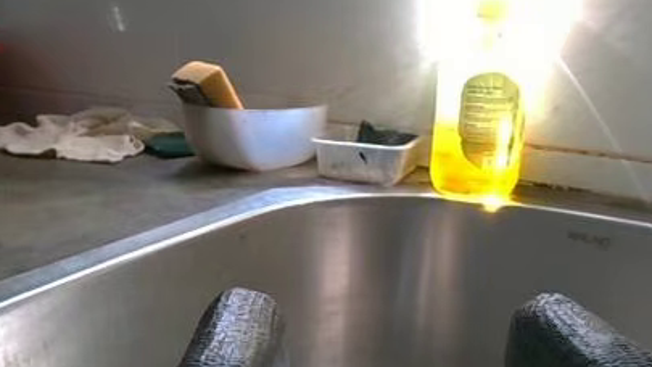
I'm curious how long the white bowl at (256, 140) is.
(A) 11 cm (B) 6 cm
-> (A)
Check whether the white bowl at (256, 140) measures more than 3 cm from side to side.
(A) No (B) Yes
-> (B)
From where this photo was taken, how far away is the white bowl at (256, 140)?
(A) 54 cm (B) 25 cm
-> (A)
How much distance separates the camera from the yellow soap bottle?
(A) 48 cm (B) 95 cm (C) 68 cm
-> (A)
